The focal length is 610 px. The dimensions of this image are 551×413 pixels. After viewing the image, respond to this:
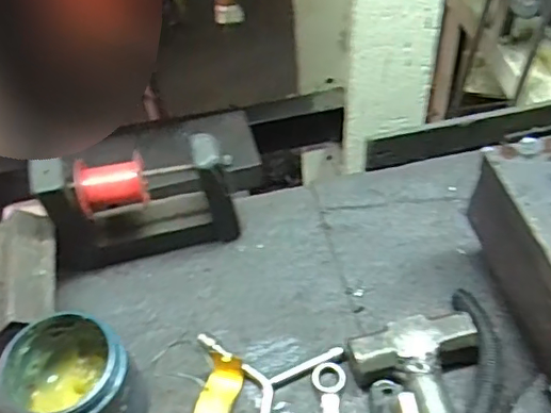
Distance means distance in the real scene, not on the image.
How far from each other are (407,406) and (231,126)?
59.6 cm

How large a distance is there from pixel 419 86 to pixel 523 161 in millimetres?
305

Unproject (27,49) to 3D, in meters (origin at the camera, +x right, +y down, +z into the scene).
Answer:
(-0.419, -0.265, 1.051)

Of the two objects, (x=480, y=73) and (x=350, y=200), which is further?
(x=480, y=73)

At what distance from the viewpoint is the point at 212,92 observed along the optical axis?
92.40 inches

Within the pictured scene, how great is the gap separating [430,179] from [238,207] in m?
0.222

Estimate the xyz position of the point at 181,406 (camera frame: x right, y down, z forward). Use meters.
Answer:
(-0.081, 0.174, 0.528)

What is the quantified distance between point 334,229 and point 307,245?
3.5 cm

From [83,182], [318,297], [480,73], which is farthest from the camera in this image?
[480,73]

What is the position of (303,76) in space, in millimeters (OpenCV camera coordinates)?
(51, -238, 1107)

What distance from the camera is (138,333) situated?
58.2cm

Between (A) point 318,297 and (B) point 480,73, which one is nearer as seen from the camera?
(A) point 318,297

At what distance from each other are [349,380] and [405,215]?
20.9 centimetres

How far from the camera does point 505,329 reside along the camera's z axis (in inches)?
21.70

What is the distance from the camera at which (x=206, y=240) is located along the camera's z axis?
2.114ft

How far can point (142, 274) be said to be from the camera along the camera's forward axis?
2.052ft

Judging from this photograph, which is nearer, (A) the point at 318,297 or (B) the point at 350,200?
(A) the point at 318,297

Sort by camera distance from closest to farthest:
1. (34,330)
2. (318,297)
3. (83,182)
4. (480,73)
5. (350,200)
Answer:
(34,330), (83,182), (318,297), (350,200), (480,73)

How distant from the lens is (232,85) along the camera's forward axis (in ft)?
7.732

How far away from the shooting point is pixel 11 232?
0.545 m

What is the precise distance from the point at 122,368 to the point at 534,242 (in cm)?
32.9

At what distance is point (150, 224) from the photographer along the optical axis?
614 mm

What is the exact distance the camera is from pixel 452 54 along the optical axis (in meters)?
1.170
